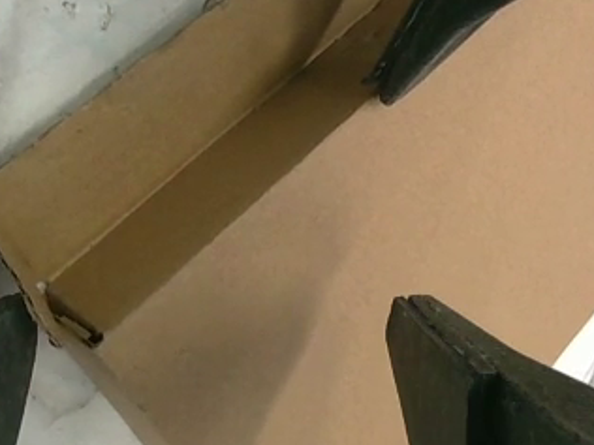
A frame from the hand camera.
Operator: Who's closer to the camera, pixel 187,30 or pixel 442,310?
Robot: Pixel 442,310.
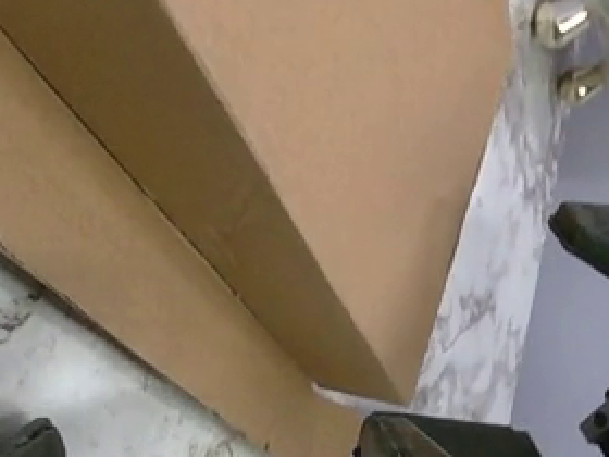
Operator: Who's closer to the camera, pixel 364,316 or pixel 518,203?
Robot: Pixel 364,316.
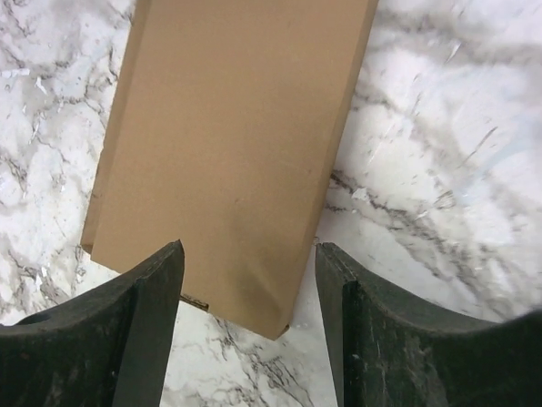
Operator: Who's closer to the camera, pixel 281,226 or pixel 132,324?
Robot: Pixel 132,324.
